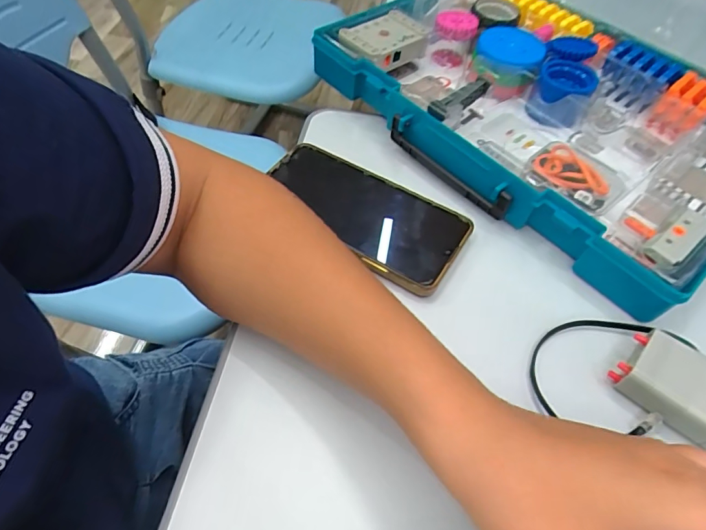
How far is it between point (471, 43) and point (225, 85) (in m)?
0.649

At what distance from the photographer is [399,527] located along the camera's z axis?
0.229 meters

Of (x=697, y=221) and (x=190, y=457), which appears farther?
(x=697, y=221)

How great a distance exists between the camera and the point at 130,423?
15.38 inches

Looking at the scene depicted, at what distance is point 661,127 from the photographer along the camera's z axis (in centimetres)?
38.4

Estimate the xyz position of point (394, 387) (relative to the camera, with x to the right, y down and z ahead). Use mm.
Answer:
(18, 52, 189)

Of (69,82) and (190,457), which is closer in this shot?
(69,82)

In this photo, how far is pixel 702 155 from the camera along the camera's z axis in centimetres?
36.3

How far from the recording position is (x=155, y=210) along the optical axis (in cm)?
24.4

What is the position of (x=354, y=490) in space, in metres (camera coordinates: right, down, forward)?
(0.001, 0.122, 0.238)

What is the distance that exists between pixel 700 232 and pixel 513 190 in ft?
0.382

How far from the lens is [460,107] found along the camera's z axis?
1.168 feet

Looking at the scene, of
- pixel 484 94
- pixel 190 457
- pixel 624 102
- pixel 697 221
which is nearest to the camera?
pixel 190 457

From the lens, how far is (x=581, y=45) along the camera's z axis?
0.370 metres

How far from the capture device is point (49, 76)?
0.680ft

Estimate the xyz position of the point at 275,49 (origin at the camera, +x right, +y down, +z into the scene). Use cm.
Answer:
(-16.7, -46.4, 95.0)

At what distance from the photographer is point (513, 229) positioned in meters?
0.333

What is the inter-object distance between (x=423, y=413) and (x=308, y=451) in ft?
0.327

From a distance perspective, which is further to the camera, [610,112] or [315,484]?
[610,112]

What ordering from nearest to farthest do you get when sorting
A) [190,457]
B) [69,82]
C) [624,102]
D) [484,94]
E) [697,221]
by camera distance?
1. [69,82]
2. [190,457]
3. [697,221]
4. [484,94]
5. [624,102]

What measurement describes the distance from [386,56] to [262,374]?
0.280 m

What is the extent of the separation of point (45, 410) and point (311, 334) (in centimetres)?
13.1

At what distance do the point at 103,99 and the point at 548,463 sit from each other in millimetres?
261
